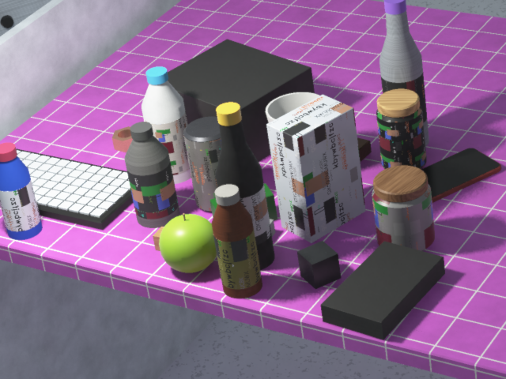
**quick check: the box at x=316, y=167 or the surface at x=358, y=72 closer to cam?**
the box at x=316, y=167

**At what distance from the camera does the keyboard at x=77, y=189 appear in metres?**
2.31 meters

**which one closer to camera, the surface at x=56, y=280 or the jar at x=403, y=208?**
the jar at x=403, y=208

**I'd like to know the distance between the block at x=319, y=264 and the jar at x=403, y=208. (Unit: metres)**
0.13 meters

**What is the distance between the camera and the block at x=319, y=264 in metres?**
2.03 meters

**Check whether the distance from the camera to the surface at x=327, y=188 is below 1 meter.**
no

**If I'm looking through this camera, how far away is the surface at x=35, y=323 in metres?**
2.69 meters

